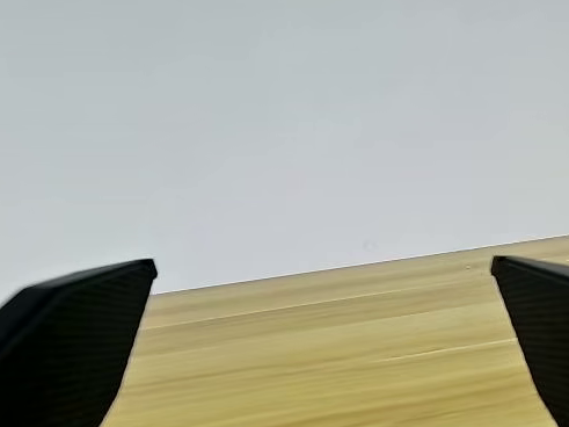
distance from the pale wall near (287, 107) to point (9, 24) (inches): 17.0
point (38, 187) depth estimate (inches): 24.1
point (217, 240) observed depth (inches): 25.3
camera range to the pale wall near (287, 107) (inches): 24.3
point (547, 158) z distance from camera (inches): 25.6
point (255, 56) distance from lens (inches): 23.7
point (547, 158) to point (277, 164) dist (inches): 19.7
